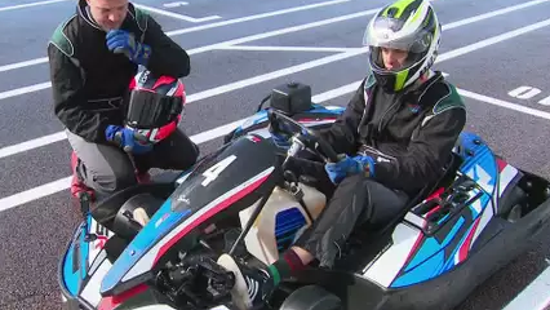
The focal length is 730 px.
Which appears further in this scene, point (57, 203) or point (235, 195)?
point (57, 203)

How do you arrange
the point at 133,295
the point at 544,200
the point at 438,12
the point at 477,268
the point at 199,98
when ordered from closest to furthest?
the point at 133,295
the point at 477,268
the point at 544,200
the point at 199,98
the point at 438,12

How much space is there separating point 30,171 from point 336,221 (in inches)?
104

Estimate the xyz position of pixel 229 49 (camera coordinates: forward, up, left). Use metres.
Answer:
(8.08, 1.17, 0.51)

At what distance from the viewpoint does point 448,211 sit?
11.9 feet

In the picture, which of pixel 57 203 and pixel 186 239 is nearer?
pixel 186 239

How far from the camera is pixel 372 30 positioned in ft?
12.1

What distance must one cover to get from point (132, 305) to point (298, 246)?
0.78 metres

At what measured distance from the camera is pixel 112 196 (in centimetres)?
362

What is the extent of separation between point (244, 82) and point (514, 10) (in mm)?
5349

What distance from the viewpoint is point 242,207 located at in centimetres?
325

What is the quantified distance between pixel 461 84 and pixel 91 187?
13.8 feet

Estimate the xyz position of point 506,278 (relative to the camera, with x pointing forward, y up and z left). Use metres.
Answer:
(3.94, -0.65, -1.23)

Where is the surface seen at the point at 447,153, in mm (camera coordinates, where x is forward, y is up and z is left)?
(3660, 10, -858)

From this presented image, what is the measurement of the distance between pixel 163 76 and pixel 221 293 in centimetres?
157

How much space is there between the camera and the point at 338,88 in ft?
22.6

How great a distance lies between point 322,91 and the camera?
683cm

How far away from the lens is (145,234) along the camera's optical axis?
314cm

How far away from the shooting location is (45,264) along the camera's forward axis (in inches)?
153

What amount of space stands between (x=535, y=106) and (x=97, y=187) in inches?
166

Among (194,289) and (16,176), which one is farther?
(16,176)

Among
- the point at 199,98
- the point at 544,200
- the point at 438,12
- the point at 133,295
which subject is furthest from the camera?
the point at 438,12

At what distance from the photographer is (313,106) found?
4.72 m
